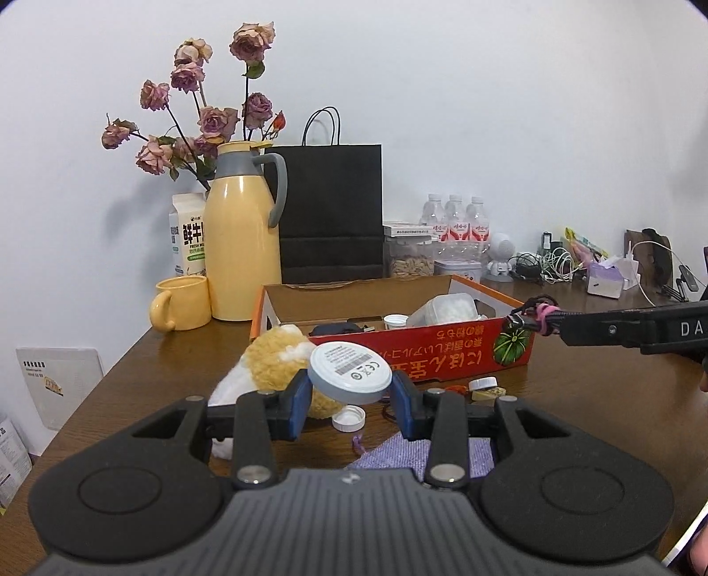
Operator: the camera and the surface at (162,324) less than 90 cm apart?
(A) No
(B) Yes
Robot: (B) Yes
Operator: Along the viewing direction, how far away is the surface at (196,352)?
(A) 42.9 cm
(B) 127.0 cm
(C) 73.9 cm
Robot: (A) 42.9 cm
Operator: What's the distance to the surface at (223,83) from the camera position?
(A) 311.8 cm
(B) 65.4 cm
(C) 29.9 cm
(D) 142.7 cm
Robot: (B) 65.4 cm
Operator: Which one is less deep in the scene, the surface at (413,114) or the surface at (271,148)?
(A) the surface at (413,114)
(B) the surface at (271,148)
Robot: (B) the surface at (271,148)
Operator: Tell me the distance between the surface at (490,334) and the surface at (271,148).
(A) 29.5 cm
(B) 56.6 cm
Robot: (B) 56.6 cm
